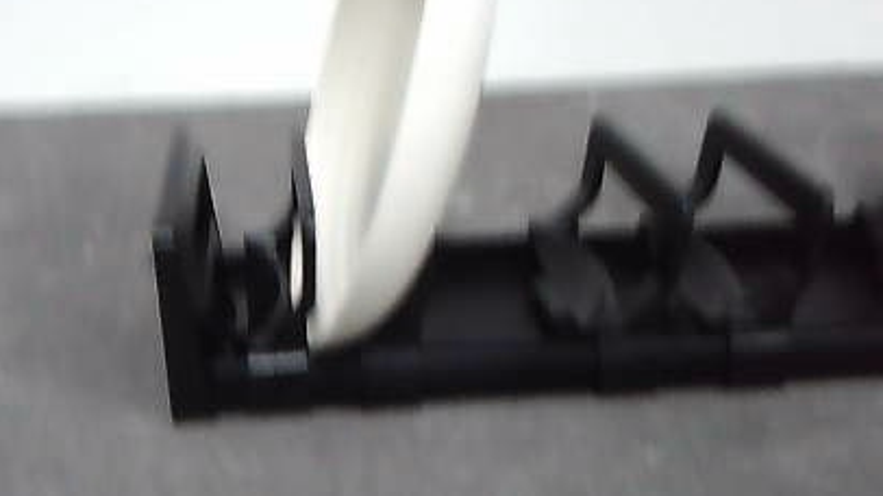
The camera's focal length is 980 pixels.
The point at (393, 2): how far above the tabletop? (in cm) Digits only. 11.9
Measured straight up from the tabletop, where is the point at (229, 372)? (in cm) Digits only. 1.7
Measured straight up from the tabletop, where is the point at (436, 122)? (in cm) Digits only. 12.1
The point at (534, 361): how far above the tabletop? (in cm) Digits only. 1.5
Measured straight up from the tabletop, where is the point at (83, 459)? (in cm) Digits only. 0.0
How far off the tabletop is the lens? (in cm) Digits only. 21.1
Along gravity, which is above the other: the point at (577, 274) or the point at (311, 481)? point at (577, 274)
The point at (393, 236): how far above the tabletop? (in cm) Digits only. 8.4
